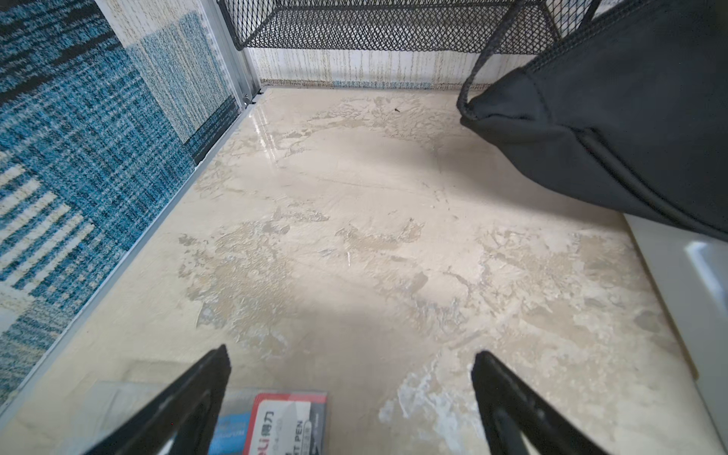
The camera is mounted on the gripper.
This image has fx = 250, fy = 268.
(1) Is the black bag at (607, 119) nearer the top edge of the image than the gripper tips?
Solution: Yes.
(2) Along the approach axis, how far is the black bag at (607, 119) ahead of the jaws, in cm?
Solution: Around 5.1 cm forward.
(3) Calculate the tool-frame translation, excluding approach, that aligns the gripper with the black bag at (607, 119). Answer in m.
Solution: Shift 0.108 m to the right and 0.076 m up.
